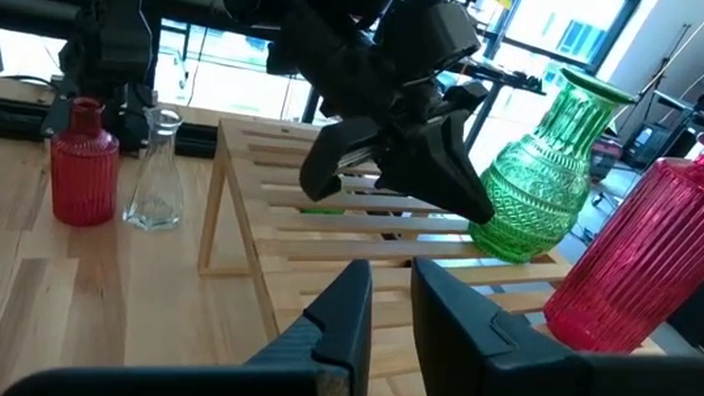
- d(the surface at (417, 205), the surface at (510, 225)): 7.6cm.
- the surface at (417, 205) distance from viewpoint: 33.9cm.
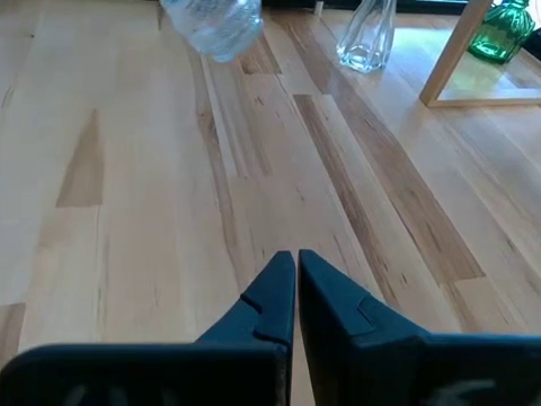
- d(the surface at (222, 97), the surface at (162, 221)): 16.3cm.
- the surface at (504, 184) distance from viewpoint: 34.6cm.
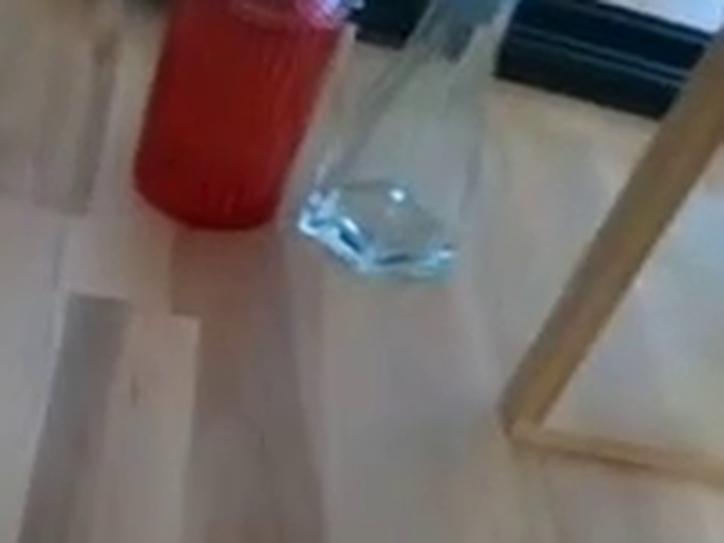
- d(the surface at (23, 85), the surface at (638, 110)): 31.3cm.
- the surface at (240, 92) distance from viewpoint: 40.9cm.
